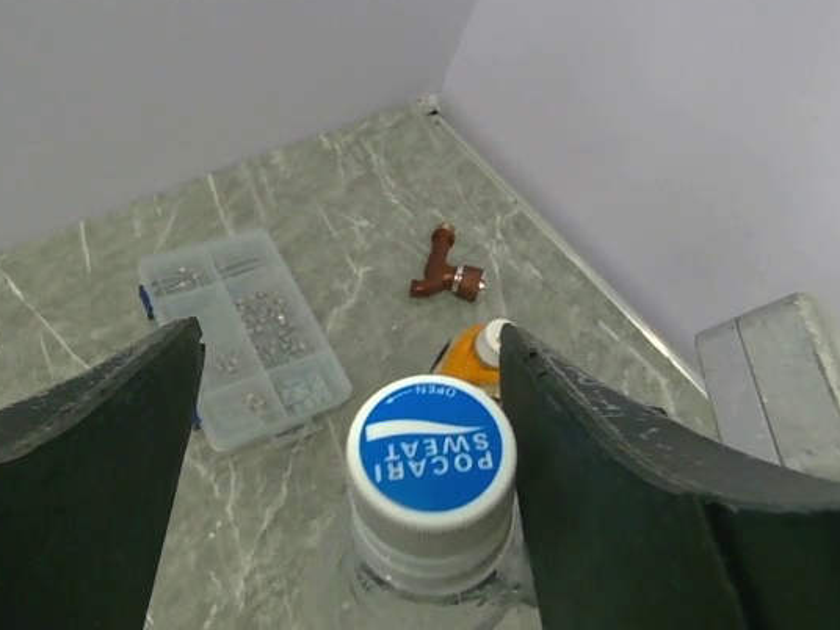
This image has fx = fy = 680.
[INFO] Distance (the dark blue label at (431, 442), the orange bottle at (469, 356)): 15.1 in.
[INFO] the orange bottle depth value: 19.4 in.
[INFO] the dark blue label width across: 0.9 in.
